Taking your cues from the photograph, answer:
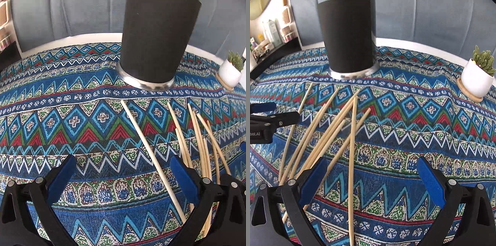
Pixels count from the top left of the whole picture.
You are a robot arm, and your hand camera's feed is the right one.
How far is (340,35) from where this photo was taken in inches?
5.77

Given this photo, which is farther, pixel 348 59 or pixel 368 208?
pixel 348 59

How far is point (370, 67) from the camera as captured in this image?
8.60 inches

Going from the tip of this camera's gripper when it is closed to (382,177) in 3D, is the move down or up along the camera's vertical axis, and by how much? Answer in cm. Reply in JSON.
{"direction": "down", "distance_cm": 1.9}

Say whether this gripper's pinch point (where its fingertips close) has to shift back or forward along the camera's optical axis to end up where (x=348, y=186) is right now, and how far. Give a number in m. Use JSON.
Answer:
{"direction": "back", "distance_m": 0.019}

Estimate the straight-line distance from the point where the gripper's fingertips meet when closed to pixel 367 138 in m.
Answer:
0.025

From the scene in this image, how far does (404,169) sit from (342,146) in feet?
0.253

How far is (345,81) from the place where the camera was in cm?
21.1

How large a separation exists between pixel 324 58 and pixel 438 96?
0.319 metres

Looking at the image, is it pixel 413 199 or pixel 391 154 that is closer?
pixel 413 199

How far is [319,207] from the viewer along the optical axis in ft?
0.306

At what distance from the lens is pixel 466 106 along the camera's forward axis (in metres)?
0.175

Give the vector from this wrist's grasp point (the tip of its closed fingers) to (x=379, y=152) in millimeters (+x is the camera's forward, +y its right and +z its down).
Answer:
(4, 9, -6)

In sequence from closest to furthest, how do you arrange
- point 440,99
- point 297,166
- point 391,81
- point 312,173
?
1. point 312,173
2. point 297,166
3. point 440,99
4. point 391,81

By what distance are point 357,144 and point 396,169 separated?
0.054 m

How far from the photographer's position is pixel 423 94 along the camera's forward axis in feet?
0.613

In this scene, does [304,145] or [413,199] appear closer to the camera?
[413,199]

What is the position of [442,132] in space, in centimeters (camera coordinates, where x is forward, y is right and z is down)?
(13.2, 9.2, 1.2)

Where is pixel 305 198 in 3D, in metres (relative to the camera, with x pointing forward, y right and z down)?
(0.058, -0.047, 0.051)

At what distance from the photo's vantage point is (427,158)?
0.392 feet

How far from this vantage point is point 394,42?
37.3cm

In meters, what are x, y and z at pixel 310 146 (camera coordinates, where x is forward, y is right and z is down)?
(0.136, -0.082, 0.031)

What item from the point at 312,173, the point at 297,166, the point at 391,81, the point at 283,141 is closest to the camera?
the point at 312,173

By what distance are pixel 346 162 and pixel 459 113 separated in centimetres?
19.9

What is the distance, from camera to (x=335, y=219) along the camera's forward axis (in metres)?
0.087

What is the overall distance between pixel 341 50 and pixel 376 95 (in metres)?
0.104

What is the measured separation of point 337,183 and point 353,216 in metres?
0.042
